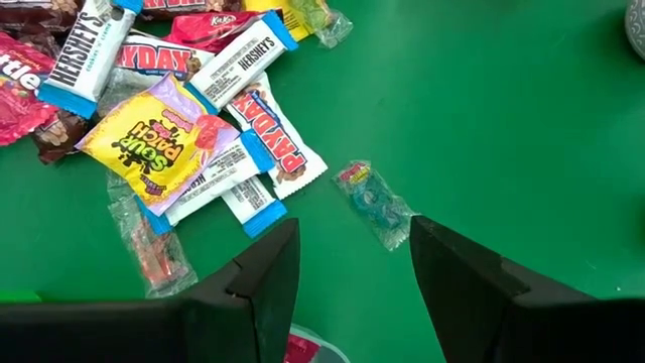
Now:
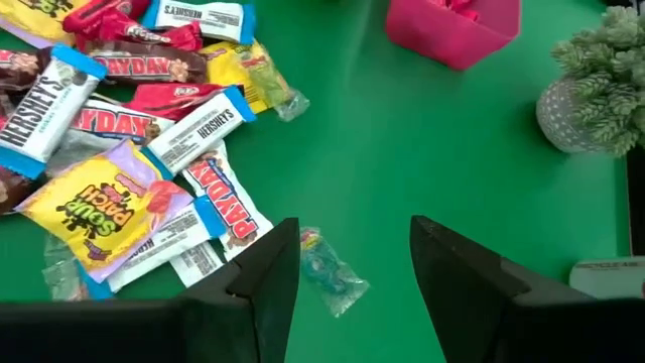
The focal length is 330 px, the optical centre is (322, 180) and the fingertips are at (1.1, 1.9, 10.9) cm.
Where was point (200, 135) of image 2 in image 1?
[241, 67]
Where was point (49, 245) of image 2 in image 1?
[110, 181]
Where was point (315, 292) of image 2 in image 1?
[367, 226]
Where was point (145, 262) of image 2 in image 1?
[198, 197]
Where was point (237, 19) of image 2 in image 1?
out of view
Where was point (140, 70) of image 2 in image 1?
[175, 1]
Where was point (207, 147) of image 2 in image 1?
[249, 80]
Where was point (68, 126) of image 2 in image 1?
[112, 64]
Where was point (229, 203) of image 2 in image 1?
[275, 136]
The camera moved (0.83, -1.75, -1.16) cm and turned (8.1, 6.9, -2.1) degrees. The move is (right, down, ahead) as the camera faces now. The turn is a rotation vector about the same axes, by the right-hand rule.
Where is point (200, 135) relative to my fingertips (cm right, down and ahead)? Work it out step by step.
In image 1: (241, 67)
Lens distortion: small
Corrected for the turn = (241, 67) rotated by (-8.1, -6.9, 2.1) degrees = (205, 110)
Parallax in y = 110 − 135 = -25 px
Pixels from centre = 110 − 180 = -70 px
Depth = (focal length × move down − pixels from centre × move ahead) ÷ parallax = (330 × (-1.75) − (-70) × (-1.16)) ÷ (-25) = (-577.5 − 81.2) ÷ (-25) = -658.7 ÷ (-25) = 26.3 cm
Right of the camera = (x − centre x) × depth ÷ focal length = (200 − 322) × 26.3 ÷ 330 = -9.7 cm
Down from the camera = (y − centre y) × depth ÷ focal length = (135 − 180) × 26.3 ÷ 330 = -3.6 cm
From the fingertips = (right, down, depth) − fingertips = (-9.7, -3.6, 26.3) − (1.1, 1.9, 10.9) = (-10.8, -5.5, 15.4) cm
Is that point where the fingertips would close? no
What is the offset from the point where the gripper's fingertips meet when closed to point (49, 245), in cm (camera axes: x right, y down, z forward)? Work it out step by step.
In image 1: (110, 181)
Lens distortion: small
Corrected for the turn = (110, 181) rotated by (-8.1, -6.9, 2.1) degrees = (46, 221)
Parallax in y = 221 − 245 = -24 px
Pixels from centre = 221 − 180 = 41 px
Depth = (focal length × move down − pixels from centre × move ahead) ÷ parallax = (330 × (-1.75) − 41 × (-1.16)) ÷ (-24) = (-577.5 − (-47.56)) ÷ (-24) = -529.94 ÷ (-24) = 22.1 cm
Right of the camera ≈ -18.5 cm
Down from the camera ≈ 4.4 cm
From the fingertips = (right, down, depth) − fingertips = (-18.5, 4.4, 22.1) − (1.1, 1.9, 10.9) = (-19.6, 2.5, 11.2) cm
Is that point where the fingertips would close? no
